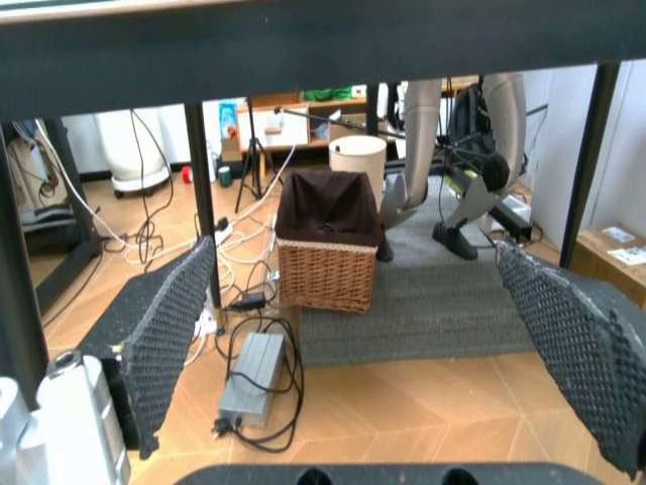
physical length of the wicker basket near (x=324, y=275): 29 cm.
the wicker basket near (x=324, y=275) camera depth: 102 cm.
